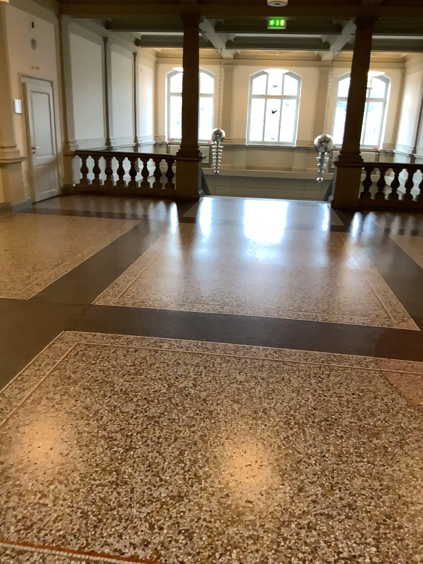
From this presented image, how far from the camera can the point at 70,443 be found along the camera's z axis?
7.52 ft

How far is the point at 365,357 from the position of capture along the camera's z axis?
10.8 ft

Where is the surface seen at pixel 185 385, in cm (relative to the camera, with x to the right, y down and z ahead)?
(-15, 66, 284)

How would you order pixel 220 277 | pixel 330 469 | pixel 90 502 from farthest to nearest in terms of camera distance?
pixel 220 277, pixel 330 469, pixel 90 502

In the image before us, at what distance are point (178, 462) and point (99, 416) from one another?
1.84ft

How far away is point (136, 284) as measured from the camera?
4.55 meters

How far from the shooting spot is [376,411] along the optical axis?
2.62m

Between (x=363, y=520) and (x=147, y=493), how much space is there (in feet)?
2.94

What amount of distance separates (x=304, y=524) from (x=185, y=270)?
3.34m

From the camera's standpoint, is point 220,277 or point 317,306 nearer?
point 317,306

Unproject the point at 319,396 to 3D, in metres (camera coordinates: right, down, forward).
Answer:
(0.64, 0.71, 2.76)

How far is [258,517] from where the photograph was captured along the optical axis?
189cm

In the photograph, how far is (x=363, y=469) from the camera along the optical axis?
2.18m

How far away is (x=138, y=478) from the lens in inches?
81.8

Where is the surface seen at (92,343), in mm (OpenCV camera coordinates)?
(-837, 481, 3322)

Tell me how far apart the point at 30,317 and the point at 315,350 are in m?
2.22

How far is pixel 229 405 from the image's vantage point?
2.65 meters

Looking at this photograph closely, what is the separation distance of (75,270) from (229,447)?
309 centimetres

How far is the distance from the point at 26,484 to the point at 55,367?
1026 mm

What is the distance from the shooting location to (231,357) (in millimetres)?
3215

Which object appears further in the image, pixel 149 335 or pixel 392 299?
pixel 392 299

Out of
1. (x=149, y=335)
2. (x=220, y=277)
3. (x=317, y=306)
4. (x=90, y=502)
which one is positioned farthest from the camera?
(x=220, y=277)
